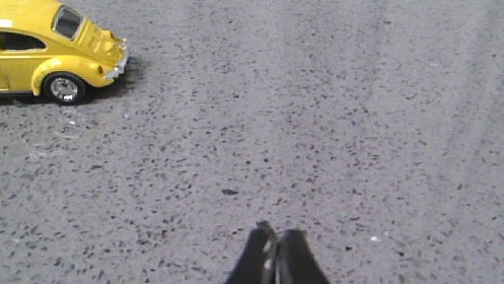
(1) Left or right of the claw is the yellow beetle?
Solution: left
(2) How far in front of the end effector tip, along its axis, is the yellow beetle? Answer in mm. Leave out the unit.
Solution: 124
